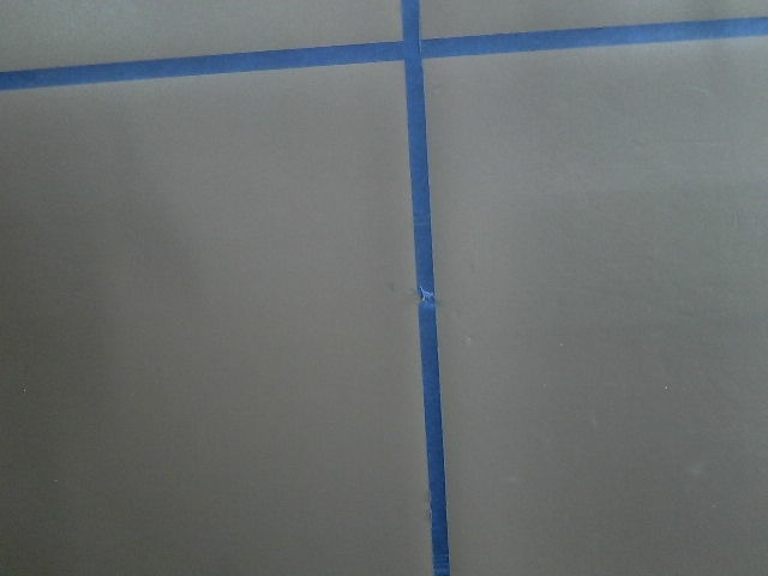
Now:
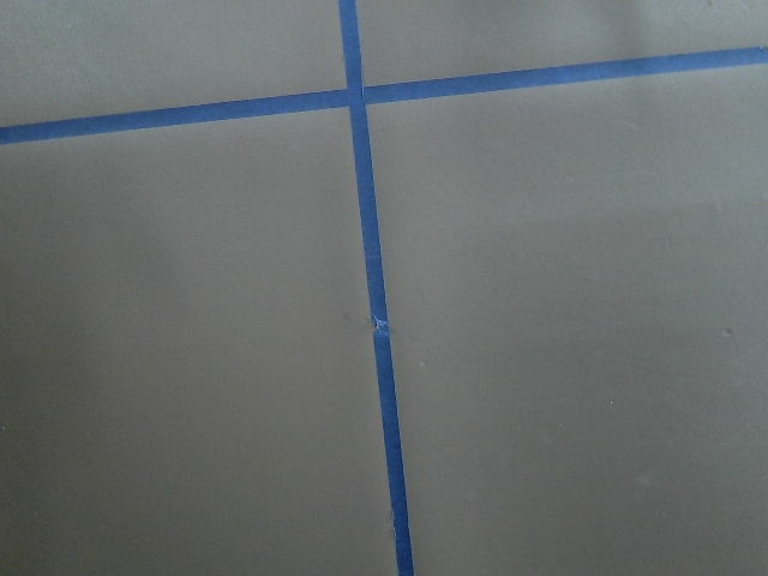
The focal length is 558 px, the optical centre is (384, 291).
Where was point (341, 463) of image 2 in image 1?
[378, 440]
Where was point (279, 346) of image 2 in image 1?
[318, 314]
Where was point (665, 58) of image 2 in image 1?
[745, 21]
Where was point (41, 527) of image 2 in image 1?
[62, 494]
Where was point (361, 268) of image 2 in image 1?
[409, 235]
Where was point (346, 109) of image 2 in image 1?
[401, 63]
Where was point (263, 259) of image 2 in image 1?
[305, 222]
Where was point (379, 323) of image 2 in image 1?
[426, 294]
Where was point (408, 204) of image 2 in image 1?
[462, 168]
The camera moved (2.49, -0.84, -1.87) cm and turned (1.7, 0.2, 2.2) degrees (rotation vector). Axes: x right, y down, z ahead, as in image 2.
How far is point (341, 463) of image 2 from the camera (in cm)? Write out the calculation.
Same point in image 1: (378, 440)
Lens distortion: small
Without the rotation = (378, 440) rotated by (-1.7, -0.2, -2.2) degrees = (382, 458)
Parallax in x = 382 - 341 = 41 px
Pixels from centre = 382 - 384 = -2 px
Depth = (focal length * move right - pixels from centre * move ahead) / parallax = (558 * 2.49 - (-2) * (-1.87)) / 41 = (1389.42 - 3.74) / 41 = 1385.68 / 41 = 33.8 cm
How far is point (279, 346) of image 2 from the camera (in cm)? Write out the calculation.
Same point in image 1: (318, 314)
Lens distortion: small
Without the rotation = (318, 314) rotated by (-1.7, -0.2, -2.2) degrees = (317, 333)
Parallax in x = 317 - 279 = 38 px
Pixels from centre = 317 - 384 = -67 px
Depth = (focal length * move right - pixels from centre * move ahead) / parallax = (558 * 2.49 - (-67) * (-1.87)) / 38 = (1389.42 - 125.29) / 38 = 1264.13 / 38 = 33.3 cm
